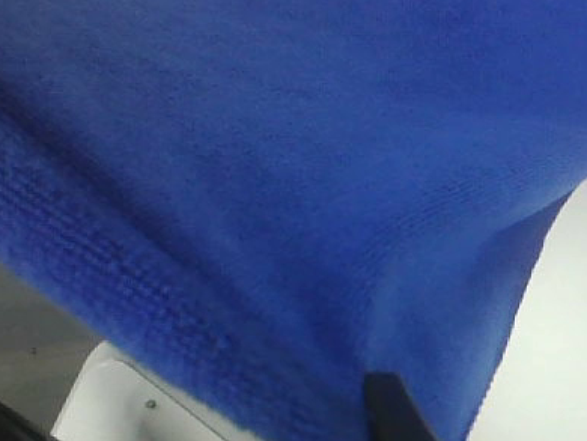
Let me check the distance from point (559,237) to point (586,292). Give it in millimeters. Roughly is fine.
30 mm

Quick check: how far is point (497,408) from point (562,357) in millimeters? Roughly is fine.
42 mm

Estimate the distance between the camera and point (586,292). Give it in millimeters. Roughly is fine.
358 mm

